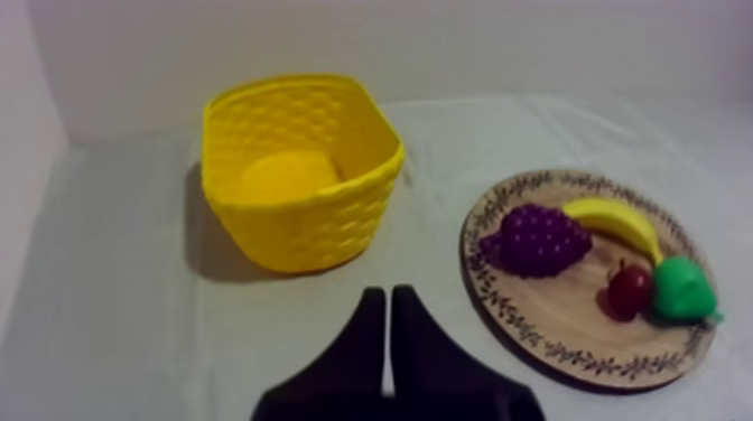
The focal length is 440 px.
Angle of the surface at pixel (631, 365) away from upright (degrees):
82 deg
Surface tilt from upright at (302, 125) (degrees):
8 deg
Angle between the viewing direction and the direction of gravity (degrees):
47 deg
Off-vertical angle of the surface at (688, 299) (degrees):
28 deg
